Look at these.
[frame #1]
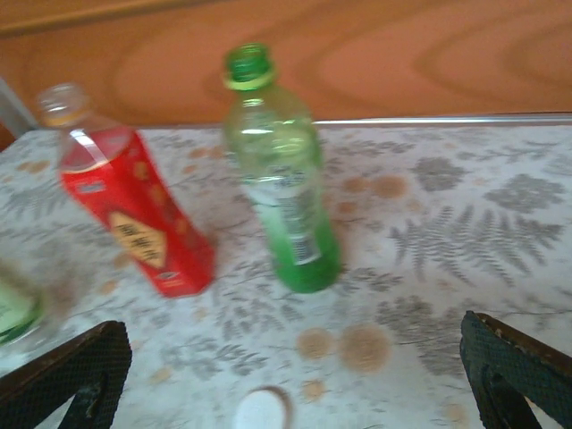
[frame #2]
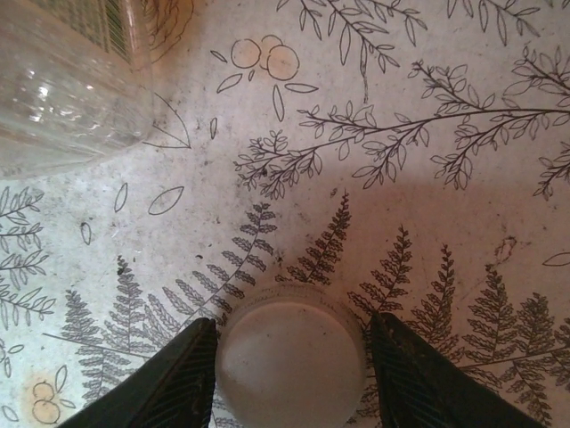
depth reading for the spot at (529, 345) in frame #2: 9.4 cm
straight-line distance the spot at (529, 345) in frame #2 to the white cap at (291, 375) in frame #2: 6.6 cm
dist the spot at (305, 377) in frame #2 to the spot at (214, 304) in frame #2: 3.2 cm
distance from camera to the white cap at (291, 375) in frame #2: 8.7 cm
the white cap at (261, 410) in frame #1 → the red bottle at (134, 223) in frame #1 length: 17.5 cm
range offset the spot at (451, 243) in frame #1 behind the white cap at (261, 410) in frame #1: 7.6 cm
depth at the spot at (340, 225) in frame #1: 38.3 cm
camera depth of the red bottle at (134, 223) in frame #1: 27.5 cm
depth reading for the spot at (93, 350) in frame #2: 10.3 cm
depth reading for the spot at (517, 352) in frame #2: 9.4 cm
